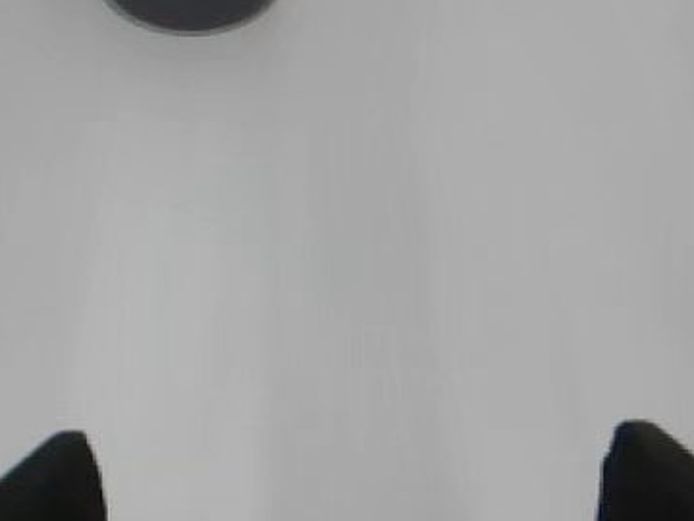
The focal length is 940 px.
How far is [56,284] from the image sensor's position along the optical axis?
340mm

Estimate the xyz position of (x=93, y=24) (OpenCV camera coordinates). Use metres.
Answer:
(-0.111, -0.103, 0.426)

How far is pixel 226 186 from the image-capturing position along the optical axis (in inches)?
14.56

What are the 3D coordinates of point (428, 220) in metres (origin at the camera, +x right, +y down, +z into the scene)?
(0.031, -0.015, 0.362)

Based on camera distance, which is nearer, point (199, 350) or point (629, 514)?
point (629, 514)

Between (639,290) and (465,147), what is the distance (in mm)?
92

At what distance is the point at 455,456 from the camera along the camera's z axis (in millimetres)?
302

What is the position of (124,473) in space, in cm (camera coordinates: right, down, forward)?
(-7.0, 6.7, 29.6)

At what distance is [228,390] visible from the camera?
31.4 cm

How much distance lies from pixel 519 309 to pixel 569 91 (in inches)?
4.70

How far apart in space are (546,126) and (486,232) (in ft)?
0.21

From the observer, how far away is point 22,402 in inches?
12.21

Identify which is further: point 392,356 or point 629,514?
point 392,356

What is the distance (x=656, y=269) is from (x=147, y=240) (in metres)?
0.19

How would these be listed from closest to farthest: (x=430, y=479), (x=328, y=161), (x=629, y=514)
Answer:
(x=629, y=514) → (x=430, y=479) → (x=328, y=161)

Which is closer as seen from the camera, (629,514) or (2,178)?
(629,514)

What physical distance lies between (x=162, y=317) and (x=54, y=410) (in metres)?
0.05

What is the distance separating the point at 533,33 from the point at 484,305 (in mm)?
154

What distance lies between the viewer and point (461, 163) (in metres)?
0.38

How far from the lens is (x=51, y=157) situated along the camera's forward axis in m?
0.38

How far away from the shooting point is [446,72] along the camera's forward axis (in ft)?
1.36

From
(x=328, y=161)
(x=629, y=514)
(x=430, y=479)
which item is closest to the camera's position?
(x=629, y=514)

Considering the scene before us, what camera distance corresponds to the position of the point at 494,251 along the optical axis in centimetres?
35.4
